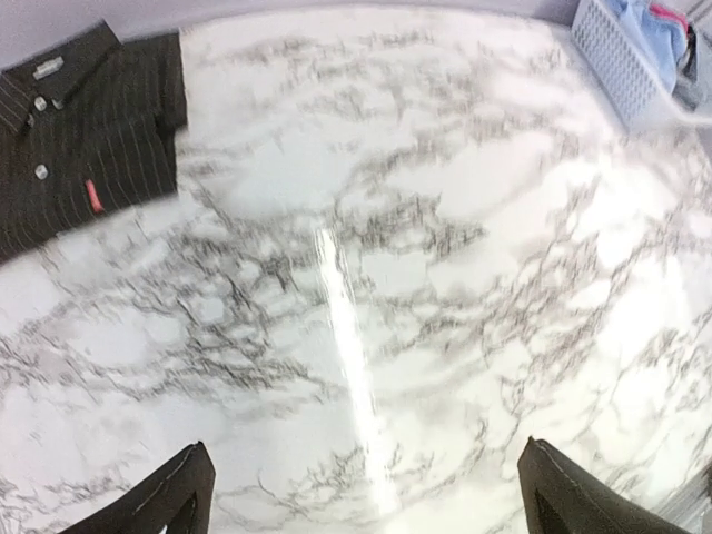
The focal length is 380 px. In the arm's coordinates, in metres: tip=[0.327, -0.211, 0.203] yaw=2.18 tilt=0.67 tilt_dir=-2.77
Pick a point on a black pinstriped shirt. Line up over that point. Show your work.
Black pinstriped shirt: pixel (92, 110)
Spot straight below the gripper: (323, 397)
Offset right in the image ≈ -0.234 m
Offset up in the image ≈ 0.254 m
Image right, in the arm's axes = (cos(yaw), sin(yaw)) = (cos(2.18), sin(2.18)) = (-0.572, 0.820)
Image up, in the arm's axes = (-sin(yaw), cos(yaw)) = (-0.820, -0.572)
Move = offset right * image right + offset up * image up = -0.234 * (-0.572, 0.820) + 0.254 * (-0.820, -0.572) = (-0.074, -0.337) m
Goal = tip + move = (0.327, -0.211) + (-0.074, -0.337) = (0.253, -0.548) m
Length of the move = sqrt((-0.074)^2 + (-0.337)^2) = 0.345 m
Already lined up (within 0.02 m)? 0.345 >= 0.02, so no
